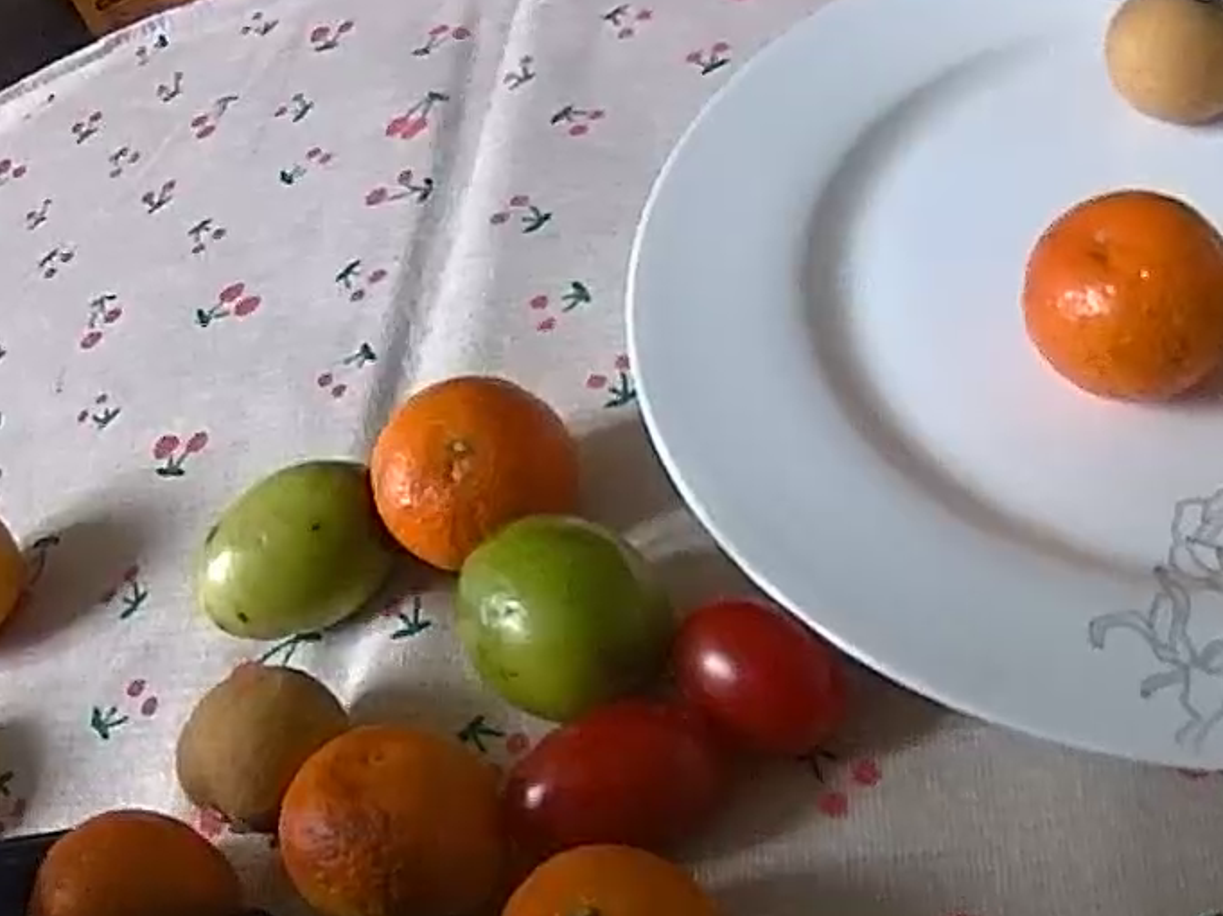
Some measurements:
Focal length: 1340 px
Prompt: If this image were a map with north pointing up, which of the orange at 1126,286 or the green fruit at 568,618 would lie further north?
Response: the orange

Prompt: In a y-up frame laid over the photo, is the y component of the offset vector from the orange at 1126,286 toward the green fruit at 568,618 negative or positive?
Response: negative

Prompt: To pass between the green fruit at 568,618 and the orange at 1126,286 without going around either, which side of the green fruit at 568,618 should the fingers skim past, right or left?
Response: right

